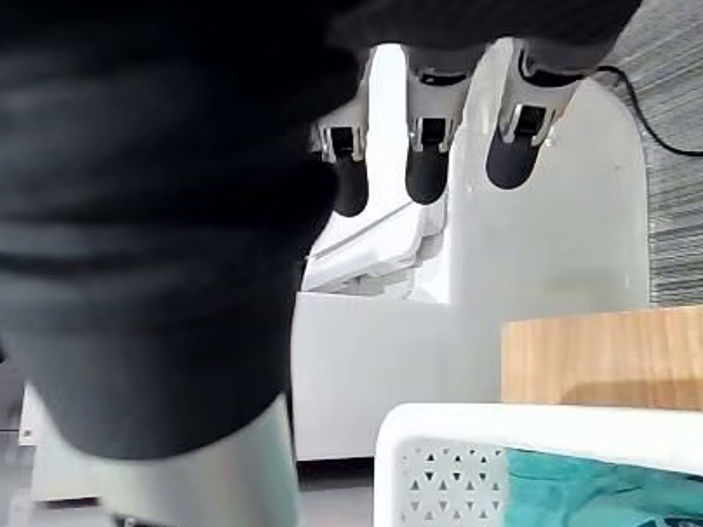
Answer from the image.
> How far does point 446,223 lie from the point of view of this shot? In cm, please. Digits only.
60.9
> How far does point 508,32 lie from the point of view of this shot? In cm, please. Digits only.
7.4
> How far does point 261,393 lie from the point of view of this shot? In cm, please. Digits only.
7.1
